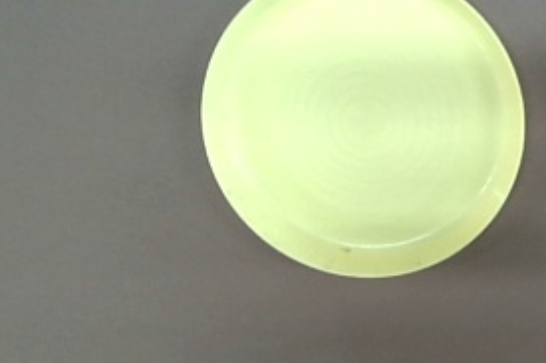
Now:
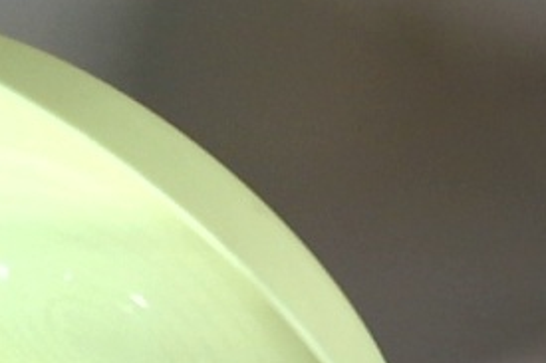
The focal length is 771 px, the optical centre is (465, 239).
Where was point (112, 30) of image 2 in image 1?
out of view
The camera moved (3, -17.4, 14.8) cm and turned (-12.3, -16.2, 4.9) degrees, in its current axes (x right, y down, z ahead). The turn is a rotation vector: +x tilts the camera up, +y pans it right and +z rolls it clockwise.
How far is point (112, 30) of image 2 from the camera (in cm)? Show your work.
Same point in image 1: out of view, so can't triangulate
Estimated depth ~ 26.5 cm
